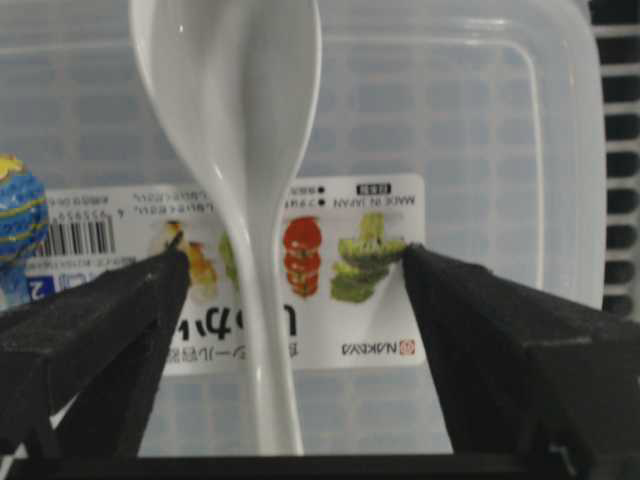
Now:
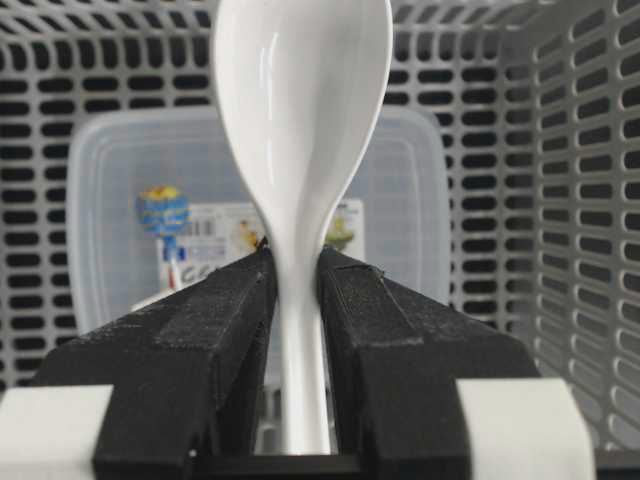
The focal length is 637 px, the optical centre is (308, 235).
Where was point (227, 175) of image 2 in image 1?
[133, 124]
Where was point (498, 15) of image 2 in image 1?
out of view
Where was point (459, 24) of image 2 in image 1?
out of view
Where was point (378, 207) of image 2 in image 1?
[456, 188]
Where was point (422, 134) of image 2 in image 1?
[556, 34]
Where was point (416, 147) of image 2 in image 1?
[542, 58]
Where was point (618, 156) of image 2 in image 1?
out of view
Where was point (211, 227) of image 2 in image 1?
[105, 234]
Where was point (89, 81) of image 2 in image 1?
out of view
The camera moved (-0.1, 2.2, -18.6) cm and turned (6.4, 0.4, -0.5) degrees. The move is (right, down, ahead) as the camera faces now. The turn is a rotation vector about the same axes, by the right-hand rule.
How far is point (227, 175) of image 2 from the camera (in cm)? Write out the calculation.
In image 1: (133, 124)
Lens distortion: small
Without the rotation = (133, 124) rotated by (-6.4, -0.4, 0.5) degrees = (131, 195)
Parallax in x = 131 − 227 = -96 px
Pixels from centre = 131 − 308 = -177 px
Depth = (focal length × move right − pixels from centre × move ahead) ÷ parallax = (637 × (-0.1) − (-177) × (-18.6)) ÷ (-96) = (-63.7 − 3292.2) ÷ (-96) = -3355.9 ÷ (-96) = 35.0 cm
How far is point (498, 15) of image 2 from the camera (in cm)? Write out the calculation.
In image 1: out of view, so can't triangulate
Depth ≈ 39.3 cm
